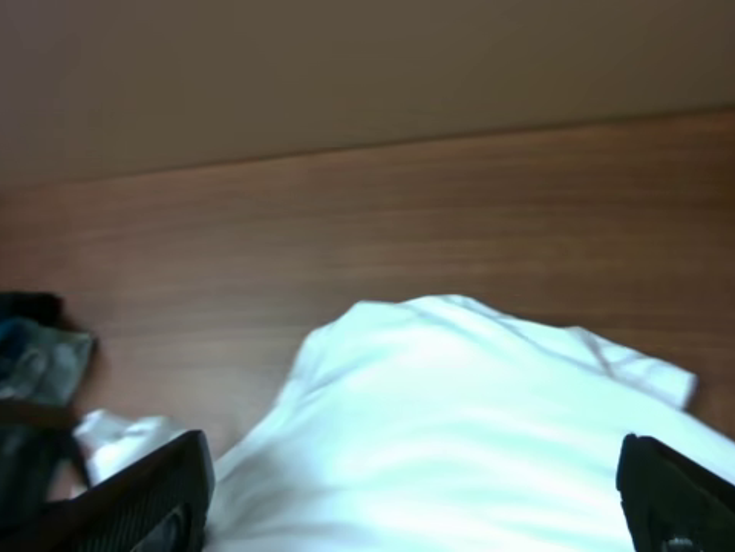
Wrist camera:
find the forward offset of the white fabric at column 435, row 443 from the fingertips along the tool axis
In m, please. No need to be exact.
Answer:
0.26 metres
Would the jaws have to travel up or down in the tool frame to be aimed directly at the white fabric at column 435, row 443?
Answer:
down
